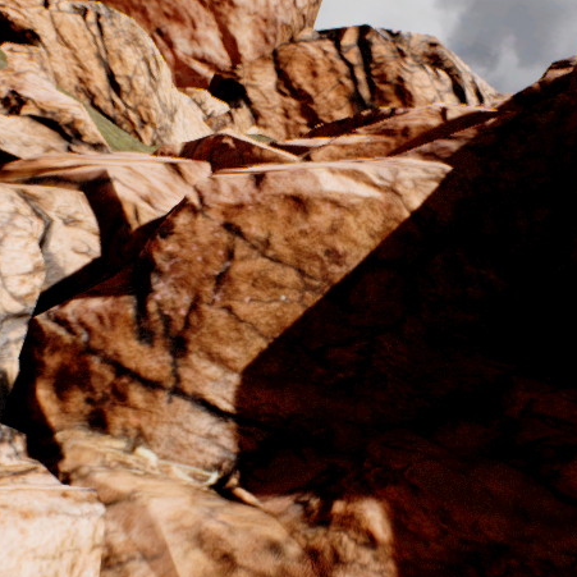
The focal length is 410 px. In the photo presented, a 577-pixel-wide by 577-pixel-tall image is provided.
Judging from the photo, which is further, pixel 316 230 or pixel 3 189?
pixel 3 189

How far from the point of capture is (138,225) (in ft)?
30.8

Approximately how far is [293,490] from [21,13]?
21458 millimetres

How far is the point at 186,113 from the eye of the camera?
24467 millimetres

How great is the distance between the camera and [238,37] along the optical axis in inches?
1284

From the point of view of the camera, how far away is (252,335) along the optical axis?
6888mm

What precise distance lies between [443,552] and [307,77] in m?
34.8

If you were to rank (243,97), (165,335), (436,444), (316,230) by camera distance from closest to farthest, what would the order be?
1. (436,444)
2. (165,335)
3. (316,230)
4. (243,97)

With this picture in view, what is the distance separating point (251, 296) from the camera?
7.00 meters

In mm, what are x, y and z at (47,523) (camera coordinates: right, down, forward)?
(-2539, 2502, 4274)

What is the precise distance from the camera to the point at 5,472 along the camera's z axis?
5.22m

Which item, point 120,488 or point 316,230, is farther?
point 316,230

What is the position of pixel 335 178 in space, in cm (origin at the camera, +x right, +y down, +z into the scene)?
(94, -211, 808)

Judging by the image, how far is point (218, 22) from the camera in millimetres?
31620

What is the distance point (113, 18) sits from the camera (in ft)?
69.8

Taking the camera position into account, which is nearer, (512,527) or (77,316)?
(512,527)

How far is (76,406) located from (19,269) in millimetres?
2783

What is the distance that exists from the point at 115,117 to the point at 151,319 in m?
16.5

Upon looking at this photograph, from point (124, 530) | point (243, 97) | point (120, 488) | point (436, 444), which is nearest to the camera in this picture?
point (124, 530)

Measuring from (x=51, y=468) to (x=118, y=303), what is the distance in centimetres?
251

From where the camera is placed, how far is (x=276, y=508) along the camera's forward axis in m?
5.07

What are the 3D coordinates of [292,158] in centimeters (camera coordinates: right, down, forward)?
(16, -432, 1406)

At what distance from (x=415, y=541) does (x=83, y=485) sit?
4.10 metres
